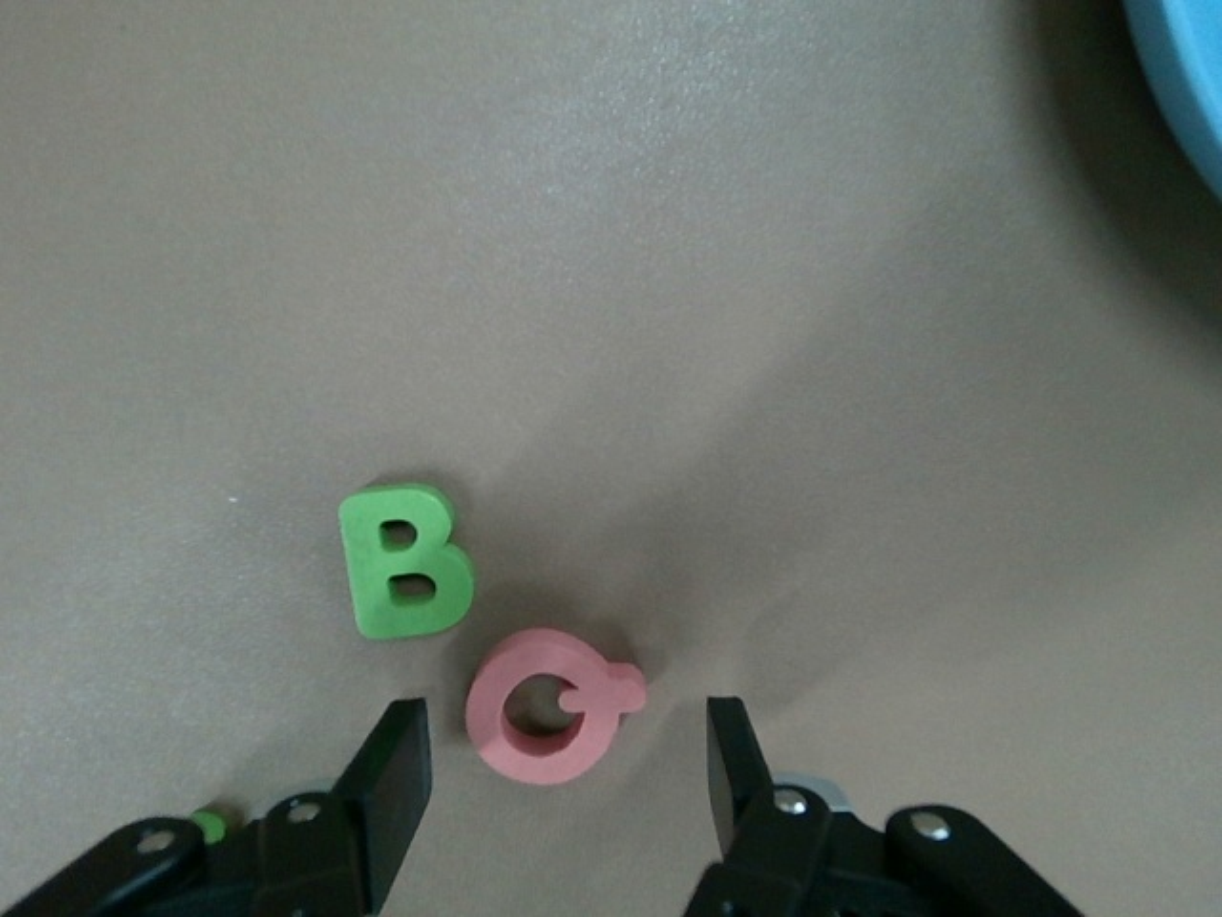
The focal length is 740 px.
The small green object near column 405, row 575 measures 0.023 m across.
